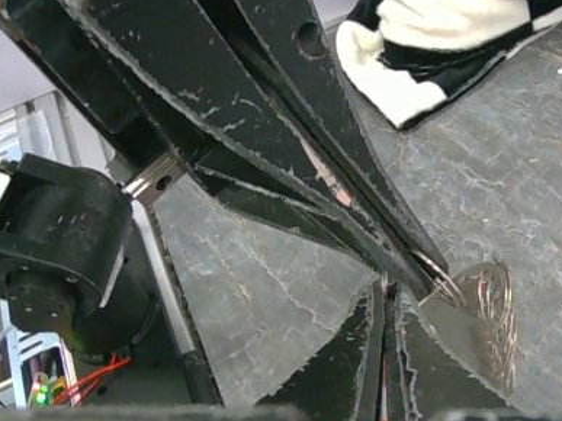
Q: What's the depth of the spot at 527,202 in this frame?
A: 46.5 cm
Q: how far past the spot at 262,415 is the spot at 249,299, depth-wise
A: 44.4 cm
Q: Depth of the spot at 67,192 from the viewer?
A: 38.9 cm
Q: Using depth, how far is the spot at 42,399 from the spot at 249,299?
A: 15.4 cm
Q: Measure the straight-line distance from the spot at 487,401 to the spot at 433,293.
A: 10.8 cm
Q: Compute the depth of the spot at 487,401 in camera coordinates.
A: 7.6 cm
